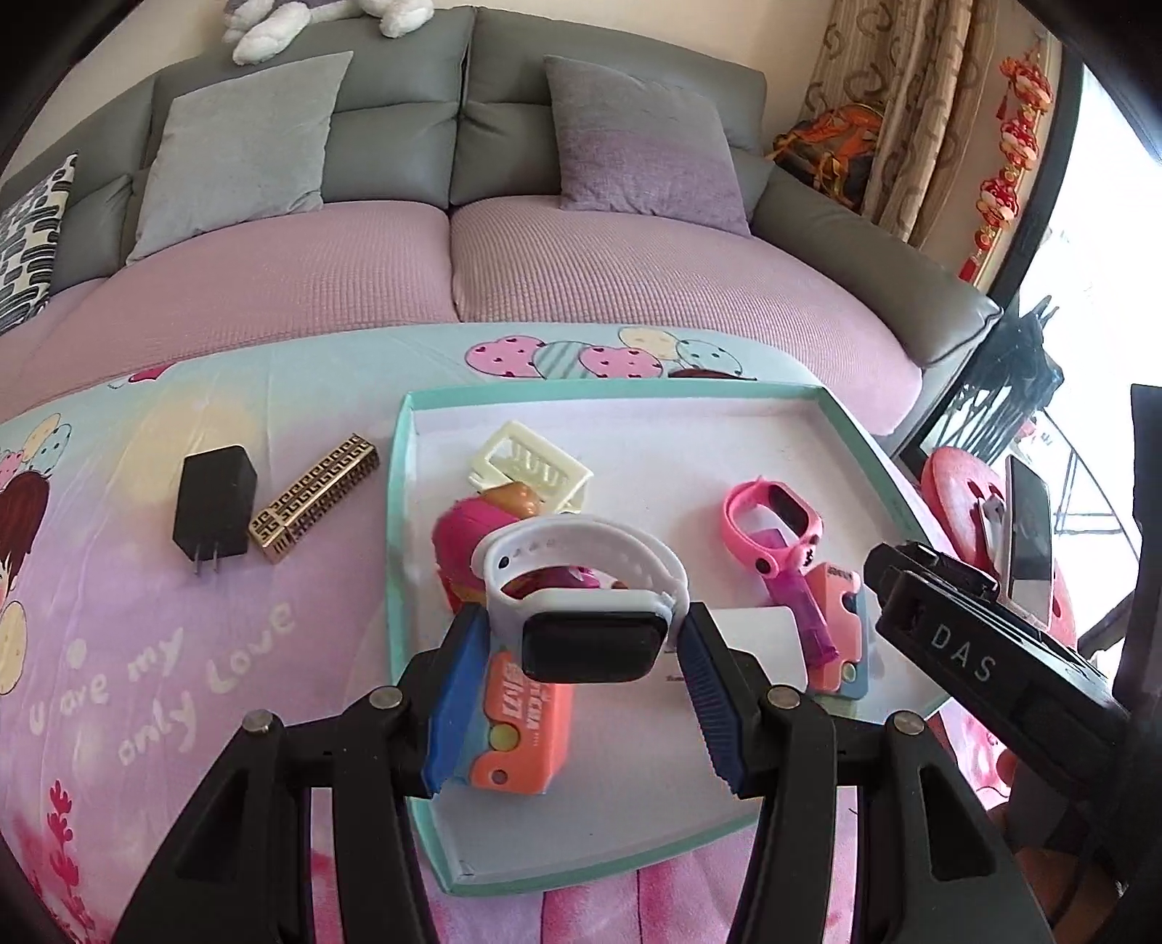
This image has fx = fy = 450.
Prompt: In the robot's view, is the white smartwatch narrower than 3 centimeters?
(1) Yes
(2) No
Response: 2

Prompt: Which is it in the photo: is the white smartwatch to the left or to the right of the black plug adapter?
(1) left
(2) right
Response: 2

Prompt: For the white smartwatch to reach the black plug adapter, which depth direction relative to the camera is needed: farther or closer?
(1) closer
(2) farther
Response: 2

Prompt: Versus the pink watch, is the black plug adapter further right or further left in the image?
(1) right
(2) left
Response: 2

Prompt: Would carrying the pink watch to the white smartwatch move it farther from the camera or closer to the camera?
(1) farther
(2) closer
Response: 2

